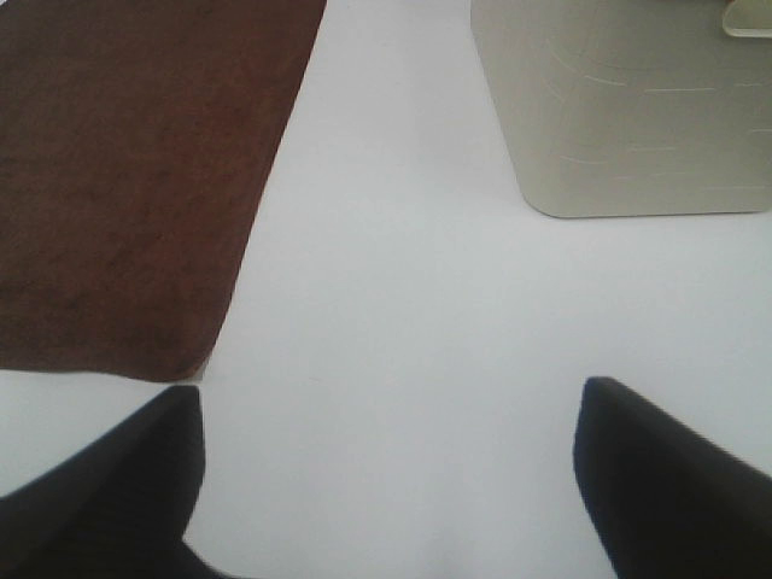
tip-to-beige bin at (x=627, y=109) offset:
right: 16 cm, up: 3 cm and forward: 28 cm
